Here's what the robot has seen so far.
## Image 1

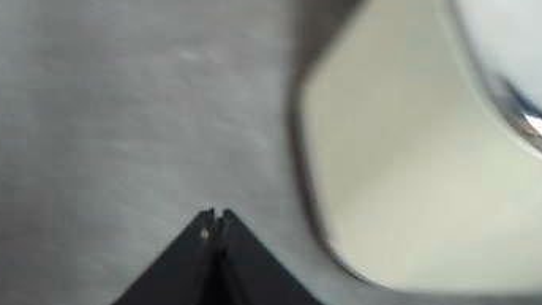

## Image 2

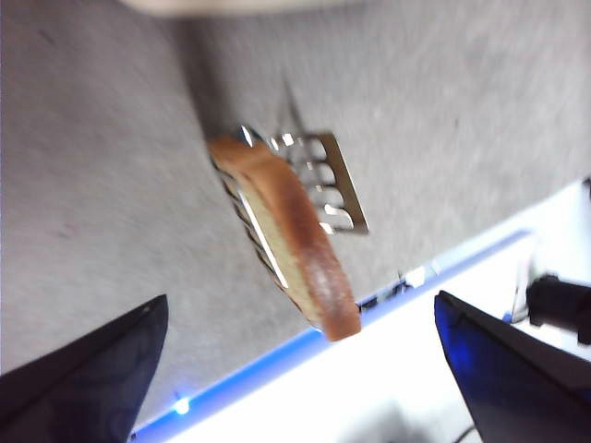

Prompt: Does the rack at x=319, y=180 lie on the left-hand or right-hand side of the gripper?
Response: right

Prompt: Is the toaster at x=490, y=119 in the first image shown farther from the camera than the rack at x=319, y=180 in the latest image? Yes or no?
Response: no

